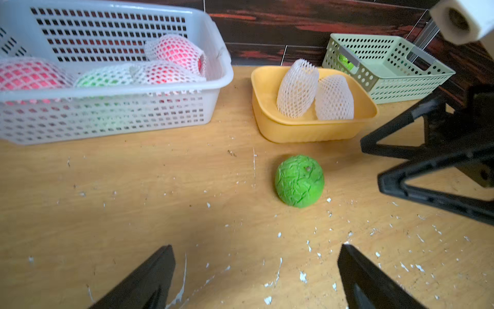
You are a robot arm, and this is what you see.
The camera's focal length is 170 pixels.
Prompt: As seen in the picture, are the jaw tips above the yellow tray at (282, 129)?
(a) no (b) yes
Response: a

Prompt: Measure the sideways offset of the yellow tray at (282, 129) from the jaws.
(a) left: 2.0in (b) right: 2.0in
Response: b

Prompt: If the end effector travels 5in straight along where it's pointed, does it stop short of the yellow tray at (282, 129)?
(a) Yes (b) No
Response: a

